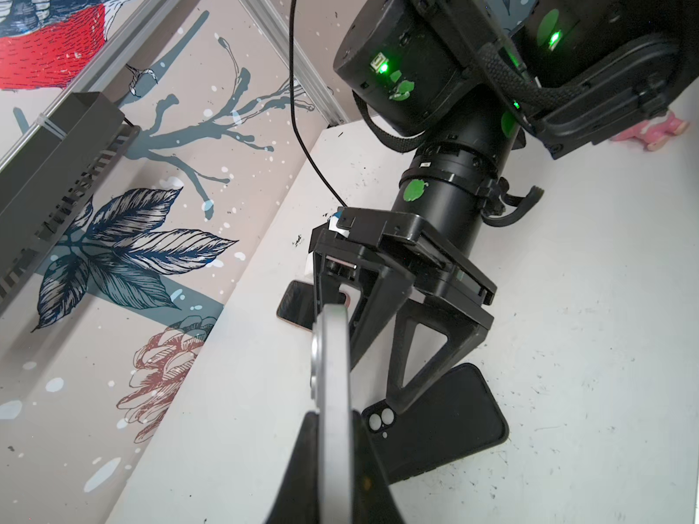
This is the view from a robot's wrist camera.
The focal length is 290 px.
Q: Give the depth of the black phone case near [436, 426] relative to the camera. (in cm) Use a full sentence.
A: From where the picture was taken, the black phone case near [436, 426] is about 32.5 centimetres away.
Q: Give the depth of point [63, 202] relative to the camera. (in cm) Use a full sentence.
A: From where the picture was taken, point [63, 202] is about 35.6 centimetres away.
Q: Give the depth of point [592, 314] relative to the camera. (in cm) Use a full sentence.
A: From where the picture was taken, point [592, 314] is about 30.1 centimetres away.
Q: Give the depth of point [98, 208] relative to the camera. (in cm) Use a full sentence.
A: From where the picture was taken, point [98, 208] is about 50.4 centimetres away.
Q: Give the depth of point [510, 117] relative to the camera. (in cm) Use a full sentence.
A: From where the picture was taken, point [510, 117] is about 17.8 centimetres away.
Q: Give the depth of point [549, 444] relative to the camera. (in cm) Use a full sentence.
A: From where the picture was taken, point [549, 444] is about 27.4 centimetres away.
